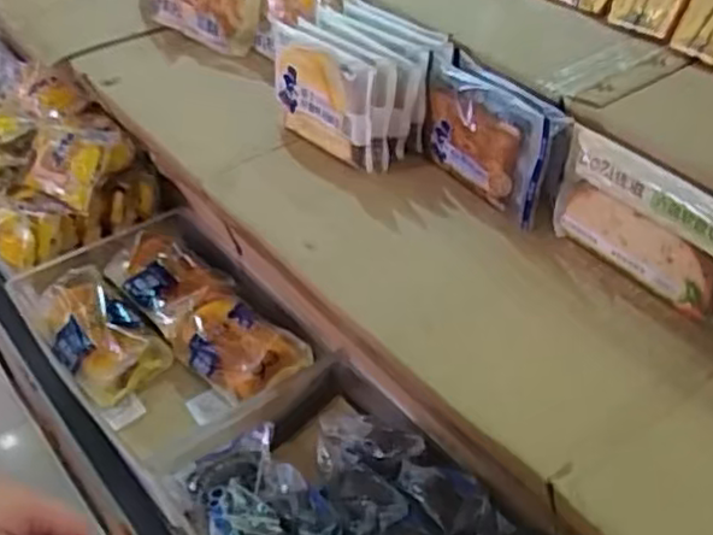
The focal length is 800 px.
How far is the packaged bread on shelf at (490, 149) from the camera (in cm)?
70.2
